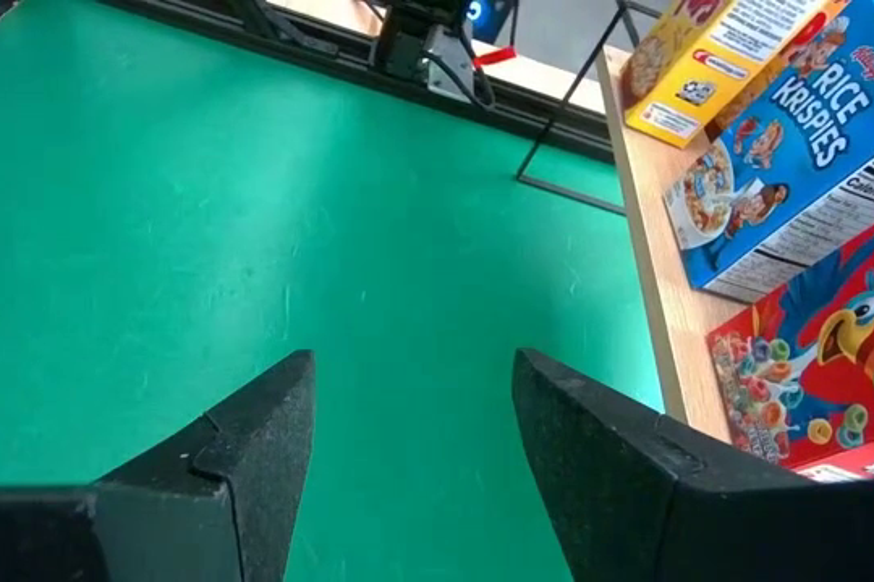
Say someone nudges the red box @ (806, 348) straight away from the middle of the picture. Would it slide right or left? right
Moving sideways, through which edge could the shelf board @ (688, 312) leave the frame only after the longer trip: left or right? left
